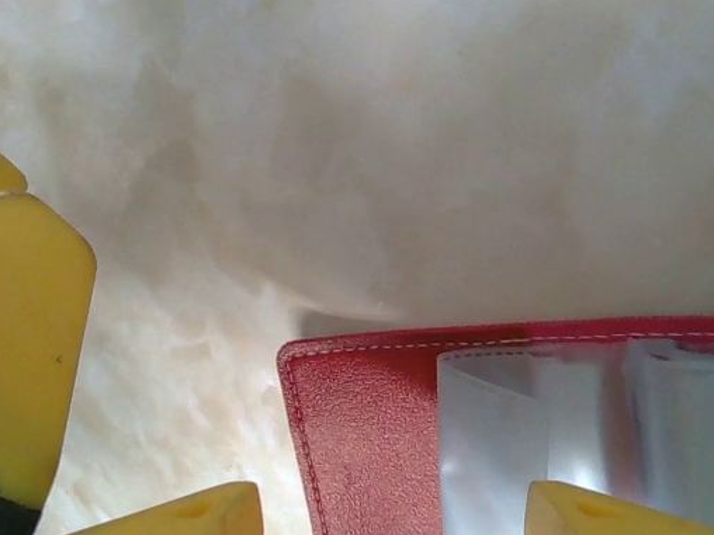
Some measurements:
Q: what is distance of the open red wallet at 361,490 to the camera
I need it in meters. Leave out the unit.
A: 0.126
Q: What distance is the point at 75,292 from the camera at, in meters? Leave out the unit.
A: 0.082
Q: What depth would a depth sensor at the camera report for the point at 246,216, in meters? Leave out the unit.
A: 0.138
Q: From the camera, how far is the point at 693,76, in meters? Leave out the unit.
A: 0.083
